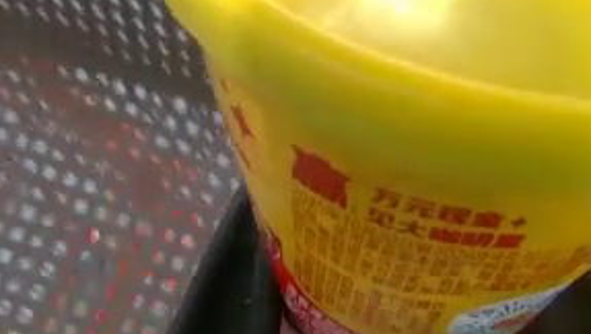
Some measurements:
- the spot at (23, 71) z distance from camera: 351 millimeters.
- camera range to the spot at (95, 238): 311 millimeters.
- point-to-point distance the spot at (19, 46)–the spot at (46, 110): 41 millimeters.
